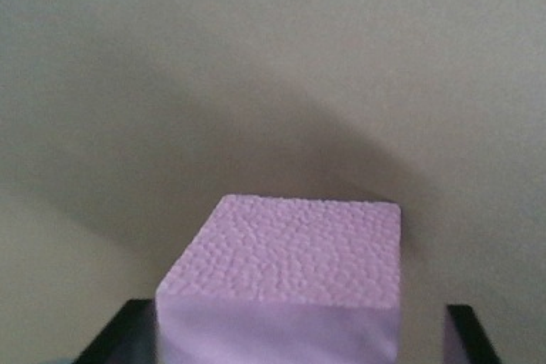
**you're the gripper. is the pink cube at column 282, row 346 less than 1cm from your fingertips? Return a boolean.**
false

